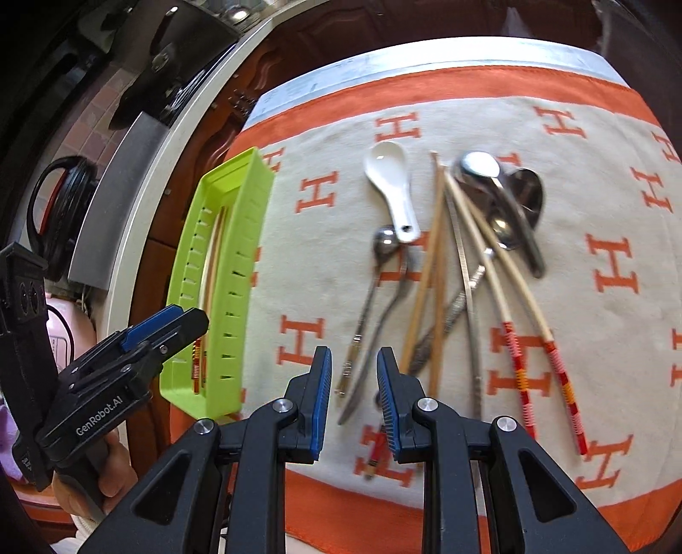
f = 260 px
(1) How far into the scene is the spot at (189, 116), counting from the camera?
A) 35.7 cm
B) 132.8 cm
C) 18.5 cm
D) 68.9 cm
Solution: A) 35.7 cm
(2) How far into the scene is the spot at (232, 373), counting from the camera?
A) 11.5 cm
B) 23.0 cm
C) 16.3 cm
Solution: B) 23.0 cm
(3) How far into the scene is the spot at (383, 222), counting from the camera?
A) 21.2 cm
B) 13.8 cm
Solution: A) 21.2 cm
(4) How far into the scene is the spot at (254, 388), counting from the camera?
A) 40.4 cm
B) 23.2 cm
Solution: B) 23.2 cm
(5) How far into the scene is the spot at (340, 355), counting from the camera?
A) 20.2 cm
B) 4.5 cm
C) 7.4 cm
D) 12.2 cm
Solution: A) 20.2 cm
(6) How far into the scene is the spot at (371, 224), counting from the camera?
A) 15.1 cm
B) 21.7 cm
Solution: B) 21.7 cm
